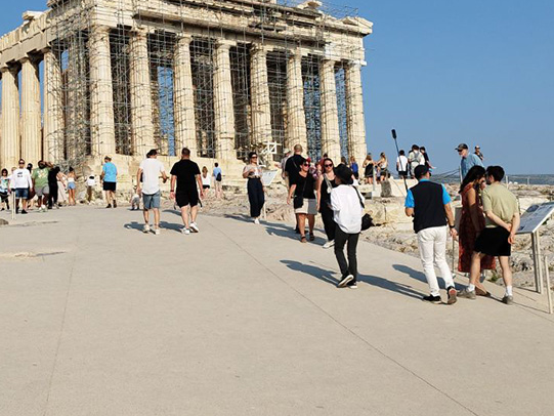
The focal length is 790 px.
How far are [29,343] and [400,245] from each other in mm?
9724

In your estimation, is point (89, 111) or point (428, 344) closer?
point (428, 344)

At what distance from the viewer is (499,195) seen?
32.0 ft

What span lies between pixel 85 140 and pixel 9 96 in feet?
20.4

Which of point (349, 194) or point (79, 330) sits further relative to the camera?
point (349, 194)

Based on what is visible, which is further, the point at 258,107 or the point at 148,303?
the point at 258,107

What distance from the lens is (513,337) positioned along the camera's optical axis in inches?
313

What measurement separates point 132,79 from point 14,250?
2480 cm

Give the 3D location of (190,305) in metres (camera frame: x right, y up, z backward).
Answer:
(-0.96, -1.08, -8.78)

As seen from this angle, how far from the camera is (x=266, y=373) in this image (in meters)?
6.26

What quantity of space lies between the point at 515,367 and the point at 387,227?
12.0 metres

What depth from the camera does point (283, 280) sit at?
10.8 metres

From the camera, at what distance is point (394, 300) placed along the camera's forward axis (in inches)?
383

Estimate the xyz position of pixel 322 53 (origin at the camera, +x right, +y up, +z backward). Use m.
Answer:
(2.49, 8.64, -44.48)

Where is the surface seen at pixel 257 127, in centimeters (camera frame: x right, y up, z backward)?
(-106, 427, -4198)

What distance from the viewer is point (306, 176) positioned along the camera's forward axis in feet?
50.1

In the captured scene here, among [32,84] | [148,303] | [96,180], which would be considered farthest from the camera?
[32,84]

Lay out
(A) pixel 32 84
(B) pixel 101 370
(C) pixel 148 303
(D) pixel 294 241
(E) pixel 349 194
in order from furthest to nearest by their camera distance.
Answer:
(A) pixel 32 84 > (D) pixel 294 241 > (E) pixel 349 194 > (C) pixel 148 303 > (B) pixel 101 370

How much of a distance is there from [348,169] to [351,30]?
36752mm

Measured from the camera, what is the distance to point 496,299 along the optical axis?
32.9 ft

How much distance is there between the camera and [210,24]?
38.9 m

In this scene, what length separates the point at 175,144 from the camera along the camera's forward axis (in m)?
39.8

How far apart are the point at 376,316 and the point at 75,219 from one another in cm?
1235
